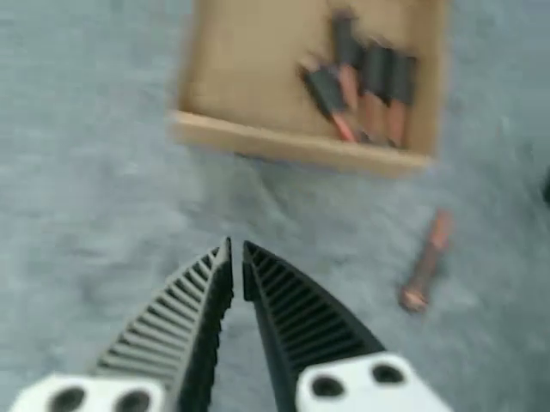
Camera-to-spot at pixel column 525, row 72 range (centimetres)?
About 32.7 cm
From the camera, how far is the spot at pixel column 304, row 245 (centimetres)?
About 24.8 cm
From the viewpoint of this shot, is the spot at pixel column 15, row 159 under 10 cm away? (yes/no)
No
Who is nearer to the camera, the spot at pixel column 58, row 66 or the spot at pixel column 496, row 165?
The spot at pixel column 58, row 66
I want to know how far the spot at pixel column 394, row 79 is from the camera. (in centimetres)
About 28.2 cm
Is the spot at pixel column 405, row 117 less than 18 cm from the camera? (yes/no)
No
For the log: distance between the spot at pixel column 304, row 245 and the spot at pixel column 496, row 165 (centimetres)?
About 16.9 cm
